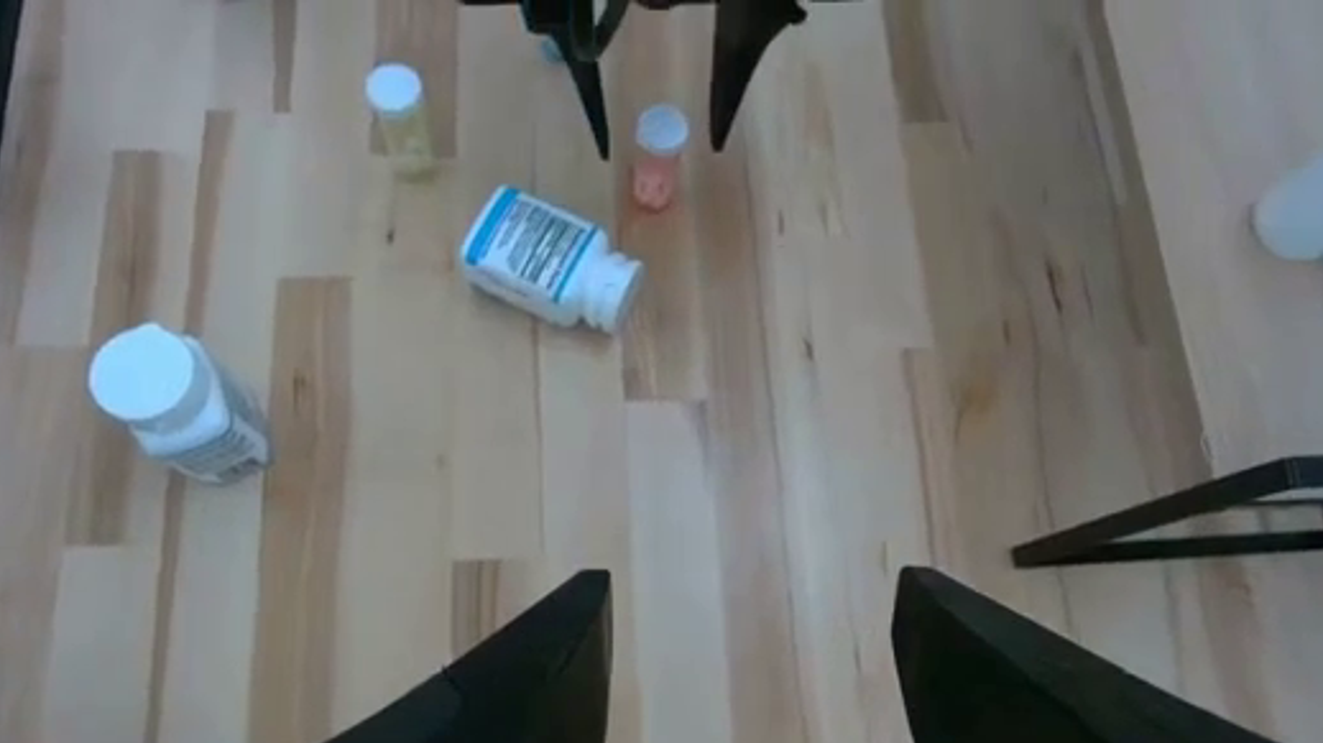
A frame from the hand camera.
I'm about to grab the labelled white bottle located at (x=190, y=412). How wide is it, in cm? 4.5
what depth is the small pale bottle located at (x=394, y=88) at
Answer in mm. 398
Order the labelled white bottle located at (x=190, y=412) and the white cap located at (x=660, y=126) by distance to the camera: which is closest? labelled white bottle
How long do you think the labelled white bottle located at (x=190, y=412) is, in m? 0.085
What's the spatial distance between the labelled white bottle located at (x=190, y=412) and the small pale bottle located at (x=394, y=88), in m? 0.183
